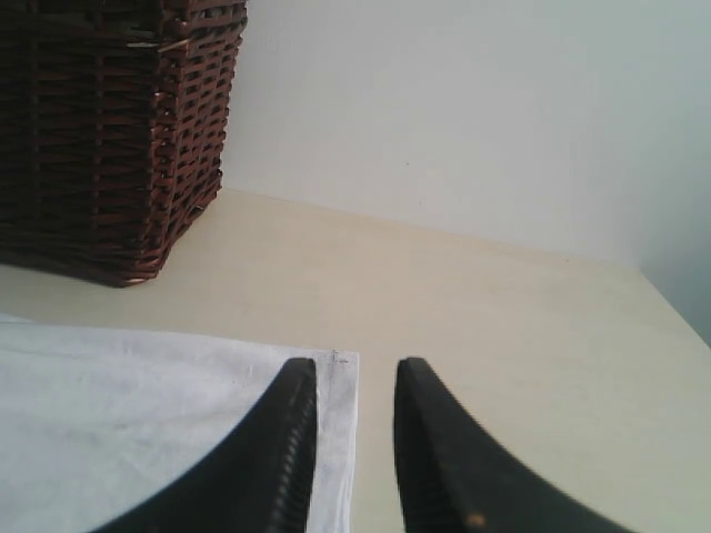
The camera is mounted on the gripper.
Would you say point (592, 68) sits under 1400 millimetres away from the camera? Yes
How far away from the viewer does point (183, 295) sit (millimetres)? ~463 millimetres
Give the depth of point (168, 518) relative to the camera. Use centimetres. ~6.2 centimetres
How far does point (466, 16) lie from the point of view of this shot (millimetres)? ~564 millimetres
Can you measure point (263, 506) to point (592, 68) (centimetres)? ~62.3 centimetres
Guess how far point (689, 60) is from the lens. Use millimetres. ~578 millimetres
